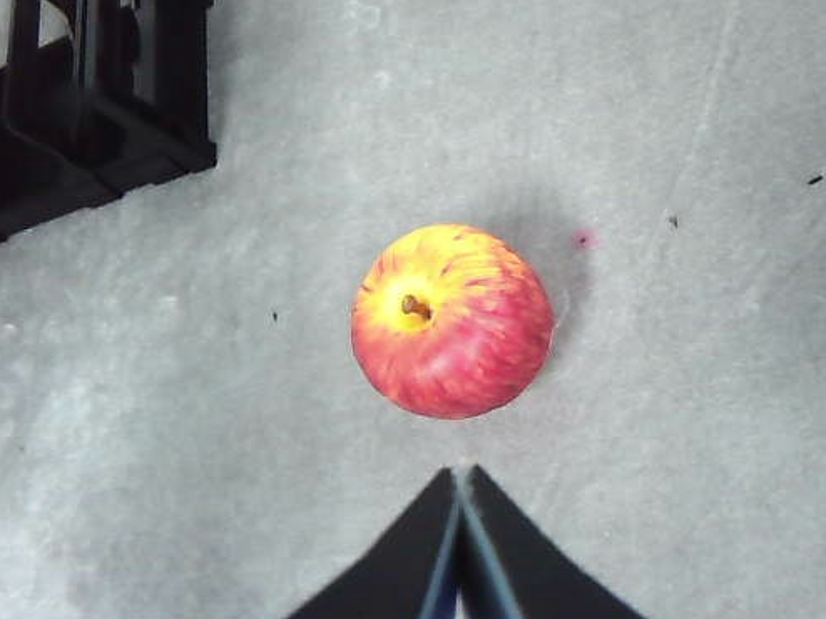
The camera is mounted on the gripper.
<question>fingertips—the apple at (453, 320) distance? Roughly is fine. Write numbers in words.</question>
<answer>Fourteen centimetres</answer>
